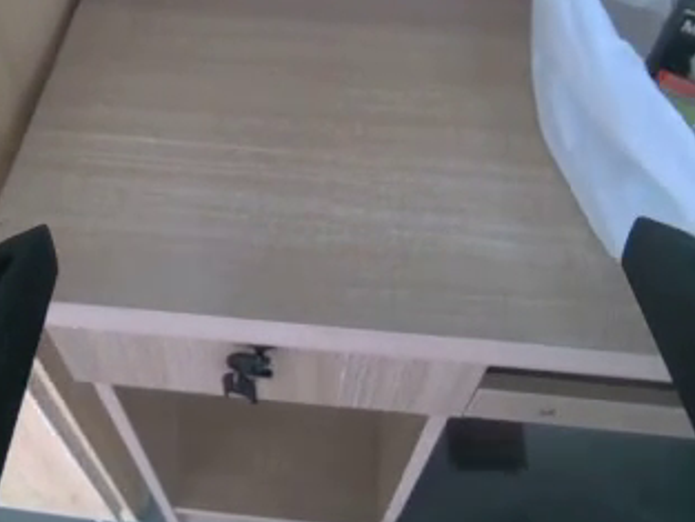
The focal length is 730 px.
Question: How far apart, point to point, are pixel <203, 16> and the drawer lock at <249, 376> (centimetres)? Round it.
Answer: 28 centimeters.

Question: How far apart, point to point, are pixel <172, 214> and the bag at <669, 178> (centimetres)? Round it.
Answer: 27 centimeters.

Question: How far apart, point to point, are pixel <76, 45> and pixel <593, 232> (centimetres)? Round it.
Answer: 38 centimeters.

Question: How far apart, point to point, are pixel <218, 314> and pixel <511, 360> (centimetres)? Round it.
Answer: 17 centimeters.

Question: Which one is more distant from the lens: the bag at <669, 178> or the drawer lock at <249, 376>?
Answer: The drawer lock.

